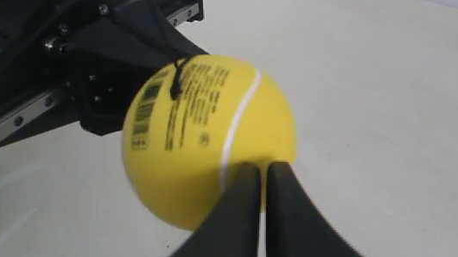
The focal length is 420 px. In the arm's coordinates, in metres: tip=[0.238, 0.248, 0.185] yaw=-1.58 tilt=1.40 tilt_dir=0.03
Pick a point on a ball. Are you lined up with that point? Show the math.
Ball: at (204, 134)
Going straight down, the gripper lands at: (265, 193)
Gap right in the picture ~ -0.013 m
Gap up in the picture ~ 0.003 m
Picture right, in the arm's axes = (cos(yaw), sin(yaw)) = (cos(-1.58), sin(-1.58)) = (-0.009, -1.000)
Picture up, in the arm's axes = (-sin(yaw), cos(yaw)) = (1.000, -0.009)
Move = gap right * picture right + gap up * picture up = -0.013 * (-0.009, -1.000) + 0.003 * (1.000, -0.009) = (0.003, 0.013) m
Goal = tip + move = (0.238, 0.248) + (0.003, 0.013) = (0.241, 0.261) m
Distance to move = sqrt(0.003**2 + 0.013**2) = 0.013 m
Lined up (within 0.02 m)? 0.013 < 0.02, so yes
